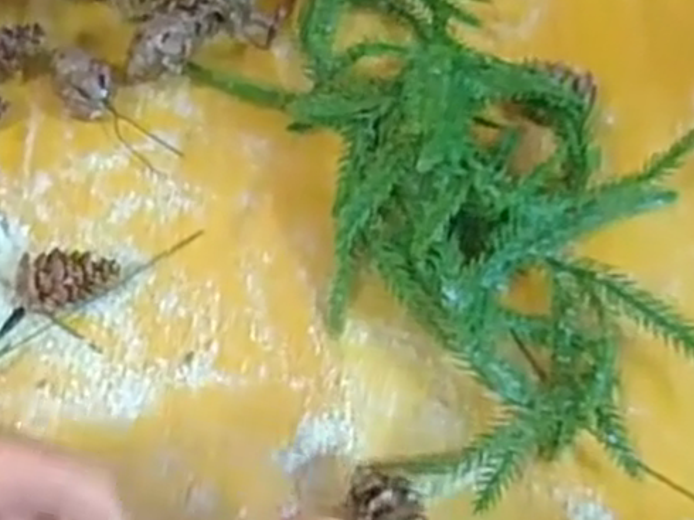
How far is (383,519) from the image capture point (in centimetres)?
31.4

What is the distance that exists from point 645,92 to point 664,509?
16.7cm

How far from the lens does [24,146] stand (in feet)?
1.246

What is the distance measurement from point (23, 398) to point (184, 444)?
58 millimetres

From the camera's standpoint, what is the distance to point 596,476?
1.151 ft

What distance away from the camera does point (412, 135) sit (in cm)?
36.0

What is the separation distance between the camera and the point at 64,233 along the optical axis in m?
0.365

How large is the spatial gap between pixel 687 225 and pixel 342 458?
16.2cm

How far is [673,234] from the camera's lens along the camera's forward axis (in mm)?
398

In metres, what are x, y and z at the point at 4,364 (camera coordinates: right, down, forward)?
(-0.119, 0.037, 0.335)

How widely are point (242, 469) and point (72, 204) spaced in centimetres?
12.0

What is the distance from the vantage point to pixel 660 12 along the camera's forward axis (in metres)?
0.443

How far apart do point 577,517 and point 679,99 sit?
0.177 metres

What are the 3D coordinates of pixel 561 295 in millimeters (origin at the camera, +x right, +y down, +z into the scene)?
(73, 12, 368)

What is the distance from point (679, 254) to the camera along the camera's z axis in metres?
0.395

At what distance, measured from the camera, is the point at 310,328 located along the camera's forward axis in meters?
0.360

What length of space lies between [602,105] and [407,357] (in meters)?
0.139

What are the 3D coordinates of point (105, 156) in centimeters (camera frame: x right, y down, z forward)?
(-9.5, -4.1, 38.2)
